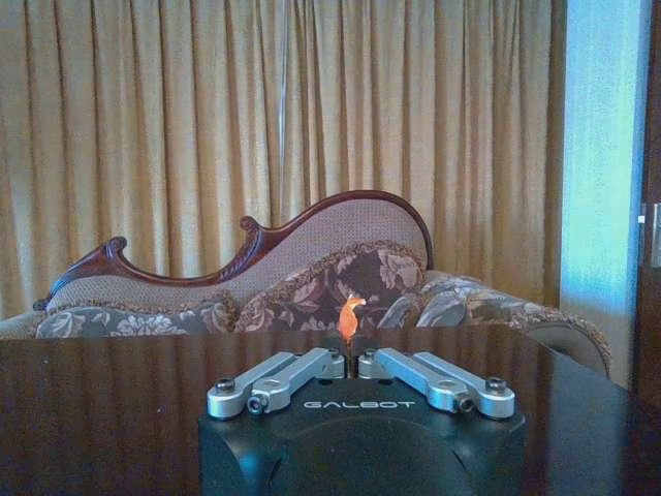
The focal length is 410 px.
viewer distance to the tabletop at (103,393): 15.7 in
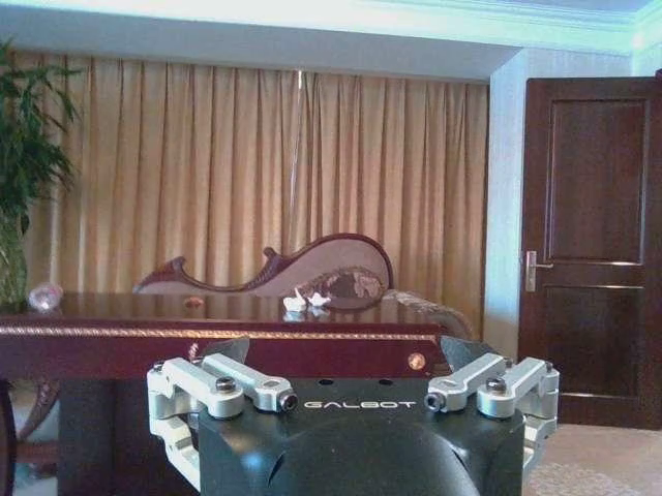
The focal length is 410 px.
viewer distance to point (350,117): 125.9 in
